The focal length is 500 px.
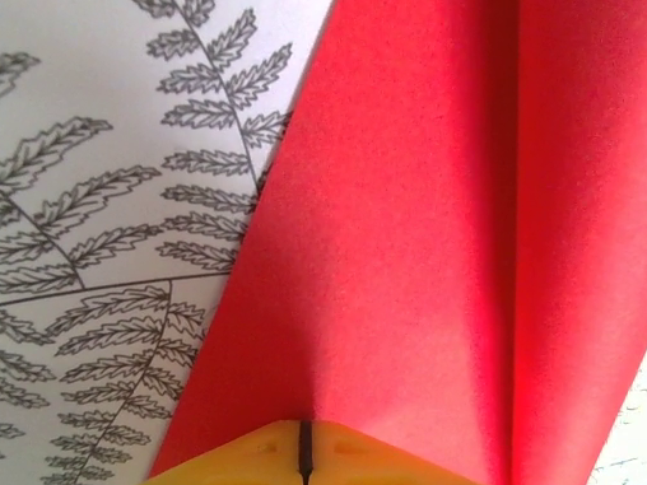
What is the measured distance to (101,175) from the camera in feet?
0.197

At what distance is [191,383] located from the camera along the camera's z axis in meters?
0.077

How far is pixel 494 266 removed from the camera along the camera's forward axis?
0.302 feet

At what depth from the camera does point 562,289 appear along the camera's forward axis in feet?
0.293

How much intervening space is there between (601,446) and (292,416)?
8.1 centimetres

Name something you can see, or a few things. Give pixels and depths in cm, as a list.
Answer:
- paper (419, 250): 8.4 cm

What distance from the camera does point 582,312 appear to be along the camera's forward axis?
0.091 meters

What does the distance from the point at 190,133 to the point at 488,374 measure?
0.077m

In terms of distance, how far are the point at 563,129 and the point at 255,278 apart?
5.1 centimetres

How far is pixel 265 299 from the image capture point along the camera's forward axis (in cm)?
7.6

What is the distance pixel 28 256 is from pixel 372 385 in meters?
0.061

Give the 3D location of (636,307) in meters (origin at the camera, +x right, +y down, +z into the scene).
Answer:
(0.056, 0.012, 0.092)

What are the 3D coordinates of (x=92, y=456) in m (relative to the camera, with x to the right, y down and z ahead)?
(-0.037, 0.034, 0.075)

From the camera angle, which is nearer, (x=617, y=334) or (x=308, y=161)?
(x=308, y=161)

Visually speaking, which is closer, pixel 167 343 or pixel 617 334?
pixel 167 343

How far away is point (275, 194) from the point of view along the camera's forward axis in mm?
71

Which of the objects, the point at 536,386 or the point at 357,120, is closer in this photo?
the point at 357,120

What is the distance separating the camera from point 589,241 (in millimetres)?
84
